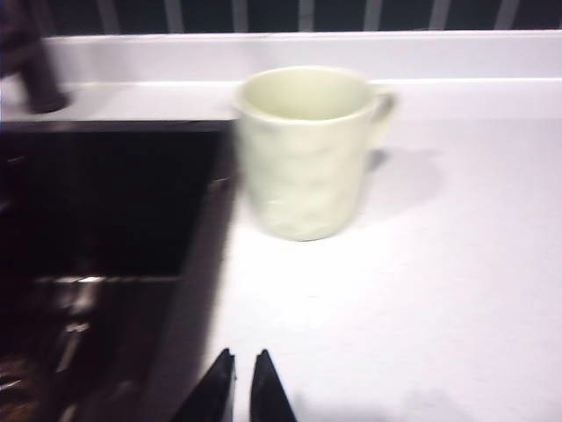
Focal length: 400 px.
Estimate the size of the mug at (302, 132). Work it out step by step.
Real size ≈ 12.0 cm
Edges: (267, 227), (327, 67)
Apparent size = sqrt((327 - 267)^2 + (227 - 67)^2) = 171 px
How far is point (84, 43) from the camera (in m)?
0.48
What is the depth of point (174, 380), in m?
0.20
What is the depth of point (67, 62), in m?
0.50
